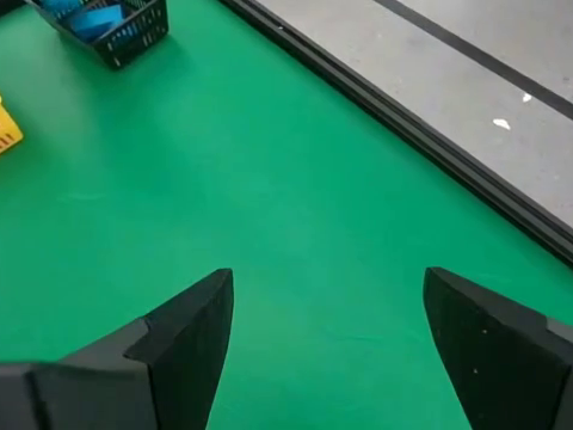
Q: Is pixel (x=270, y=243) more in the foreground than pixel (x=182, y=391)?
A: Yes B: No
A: B
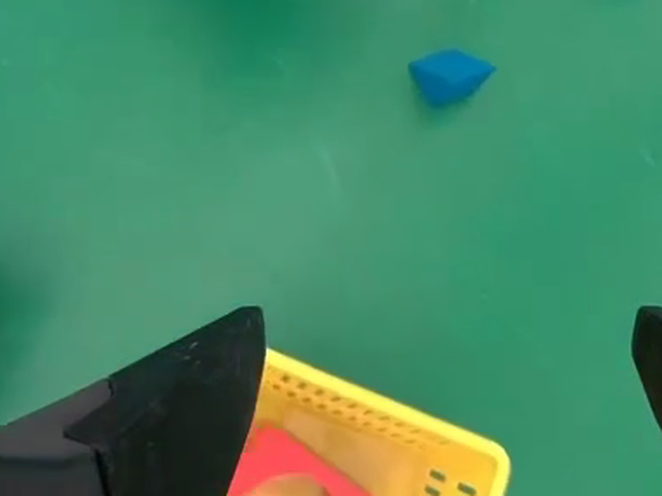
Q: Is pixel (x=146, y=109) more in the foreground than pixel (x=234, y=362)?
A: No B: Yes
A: A
